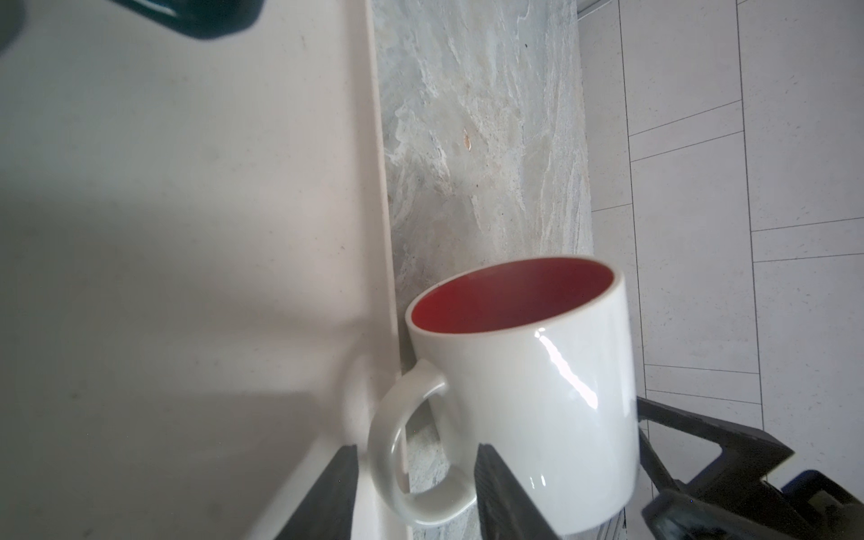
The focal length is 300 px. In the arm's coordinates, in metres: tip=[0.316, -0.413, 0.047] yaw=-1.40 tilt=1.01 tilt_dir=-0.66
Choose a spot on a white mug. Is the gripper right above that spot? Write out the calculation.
White mug: pixel (520, 374)
Where the gripper would land: (391, 444)
Gap right in the picture ≈ 0.028 m
Gap up in the picture ≈ 0.022 m
Picture right, in the arm's axes = (cos(yaw), sin(yaw)) = (cos(-1.40), sin(-1.40)) = (0.170, -0.985)
Picture up, in the arm's axes = (-sin(yaw), cos(yaw)) = (0.985, 0.170)
Move = gap right * picture right + gap up * picture up = 0.028 * (0.170, -0.985) + 0.022 * (0.985, 0.170) = (0.026, -0.024) m
New position = tip + move = (0.316, -0.413) + (0.026, -0.024) = (0.342, -0.437) m
Length of the move = sqrt(0.026^2 + (-0.024)^2) = 0.035 m
Lined up (within 0.02 m)? 0.035 >= 0.02, so no
